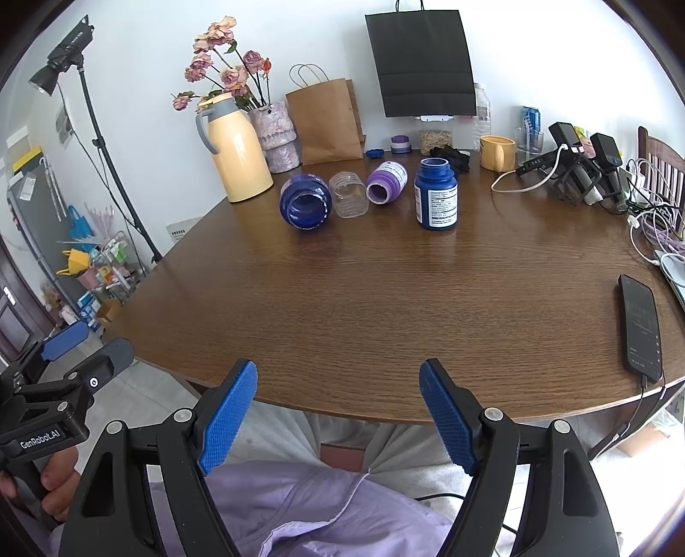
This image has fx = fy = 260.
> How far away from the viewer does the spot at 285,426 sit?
37.9 cm
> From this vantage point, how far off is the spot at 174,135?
84.1 cm
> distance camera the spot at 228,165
59.1 cm
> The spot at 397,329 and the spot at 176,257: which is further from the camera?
the spot at 176,257
